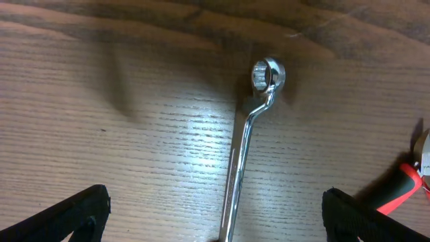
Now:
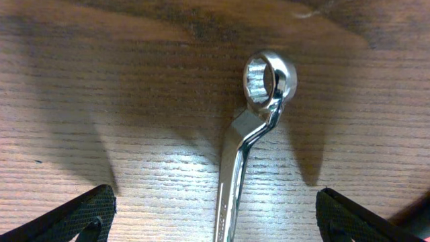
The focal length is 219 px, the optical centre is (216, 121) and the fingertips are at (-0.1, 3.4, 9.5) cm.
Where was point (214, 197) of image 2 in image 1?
[226, 165]
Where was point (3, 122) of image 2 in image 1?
[84, 100]
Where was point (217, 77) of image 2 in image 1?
[233, 74]
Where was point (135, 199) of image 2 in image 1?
[167, 164]
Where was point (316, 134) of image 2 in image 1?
[301, 118]
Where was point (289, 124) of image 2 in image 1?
[282, 110]
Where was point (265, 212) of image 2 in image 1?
[264, 180]
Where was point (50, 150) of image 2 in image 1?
[113, 122]
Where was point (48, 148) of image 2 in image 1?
[111, 121]
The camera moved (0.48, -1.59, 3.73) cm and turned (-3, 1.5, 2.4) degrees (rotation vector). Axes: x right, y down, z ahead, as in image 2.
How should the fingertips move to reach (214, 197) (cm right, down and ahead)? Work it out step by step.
Same point in image 1: (226, 165)
Lens distortion: small
Corrected for the turn = (226, 165) rotated by (3, -1.5, -2.4) degrees = (222, 153)
Parallax in y = 153 − 197 = -44 px
Pixels from centre = 153 − 121 = 32 px
Depth = (focal length × move down − pixels from centre × move ahead) ÷ parallax = (219 × (-1.59) − 32 × 3.73) ÷ (-44) = (-348.21 − 119.36) ÷ (-44) = -467.57 ÷ (-44) = 10.6 cm
Right of the camera = (x − centre x) × depth ÷ focal length = (214 − 216) × 10.6 ÷ 219 = -0.1 cm
Down from the camera = (y − centre y) × depth ÷ focal length = (197 − 121) × 10.6 ÷ 219 = 3.7 cm
Offset = (right, down, depth) − fingertips = (-0.1, 3.7, 10.6) − (-0.1, 3.4, 9.5) = (0.0, 0.3, 1.1) cm
Between the fingers? maybe
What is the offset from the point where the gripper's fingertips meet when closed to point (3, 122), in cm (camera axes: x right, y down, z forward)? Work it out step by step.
Same point in image 1: (84, 100)
Lens distortion: small
Corrected for the turn = (84, 100) rotated by (3, -1.5, -2.4) degrees = (74, 94)
Parallax in x = 74 − 3 = 71 px
Pixels from centre = 74 − 216 = -142 px
Depth = (focal length × move right − pixels from centre × move ahead) ÷ parallax = (219 × 0.48 − (-142) × 3.73) ÷ 71 = (105.12 − (-529.66)) ÷ 71 = 634.78 ÷ 71 = 8.9 cm
Right of the camera = (x − centre x) × depth ÷ focal length = (3 − 216) × 8.9 ÷ 219 = -8.7 cm
Down from the camera = (y − centre y) × depth ÷ focal length = (122 − 121) × 8.9 ÷ 219 = 0.0 cm
Offset = (right, down, depth) − fingertips = (-8.7, 0.0, 8.9) − (-0.1, 3.4, 9.5) = (-8.6, -3.4, -0.6) cm
Between the fingers? no
